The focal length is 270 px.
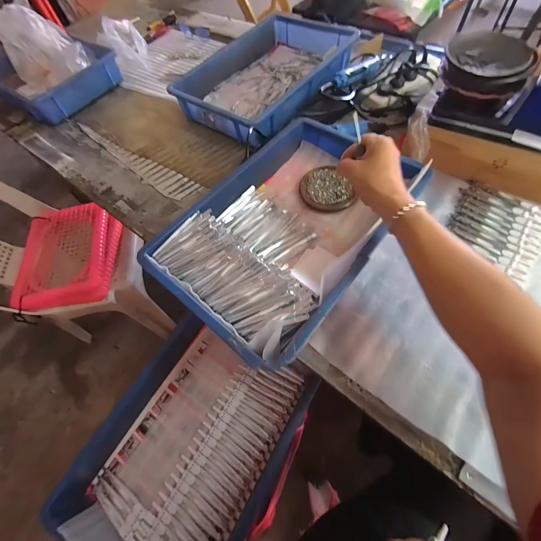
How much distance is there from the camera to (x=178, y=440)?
0.507 metres

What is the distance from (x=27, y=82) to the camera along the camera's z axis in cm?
84.8

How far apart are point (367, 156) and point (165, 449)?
0.601m

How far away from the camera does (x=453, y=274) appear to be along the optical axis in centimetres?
27.3

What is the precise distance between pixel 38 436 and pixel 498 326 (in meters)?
1.410

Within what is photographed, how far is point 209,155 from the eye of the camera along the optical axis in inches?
25.61

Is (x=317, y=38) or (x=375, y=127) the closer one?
(x=375, y=127)

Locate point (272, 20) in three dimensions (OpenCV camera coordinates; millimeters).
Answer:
(5, -751, 814)

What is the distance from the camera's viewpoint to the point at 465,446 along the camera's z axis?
322mm

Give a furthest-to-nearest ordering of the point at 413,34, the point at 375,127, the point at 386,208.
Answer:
1. the point at 413,34
2. the point at 375,127
3. the point at 386,208

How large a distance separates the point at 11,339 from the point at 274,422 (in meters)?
1.357

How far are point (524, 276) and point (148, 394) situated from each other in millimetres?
698

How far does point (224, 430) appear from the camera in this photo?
0.505 m

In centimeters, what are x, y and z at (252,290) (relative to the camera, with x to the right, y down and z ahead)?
(-2.6, 2.9, 38.7)

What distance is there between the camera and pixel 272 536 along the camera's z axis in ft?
2.618

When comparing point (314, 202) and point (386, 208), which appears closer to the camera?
point (386, 208)

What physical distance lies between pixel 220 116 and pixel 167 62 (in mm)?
480

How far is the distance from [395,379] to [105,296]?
77.7 centimetres

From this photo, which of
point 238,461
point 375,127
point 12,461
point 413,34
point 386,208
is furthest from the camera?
point 413,34

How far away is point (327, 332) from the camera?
411 millimetres

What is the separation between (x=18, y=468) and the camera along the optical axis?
964 mm

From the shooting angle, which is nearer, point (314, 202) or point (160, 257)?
point (160, 257)

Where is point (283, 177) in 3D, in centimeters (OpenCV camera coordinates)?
(2.7, -19.7, 57.3)
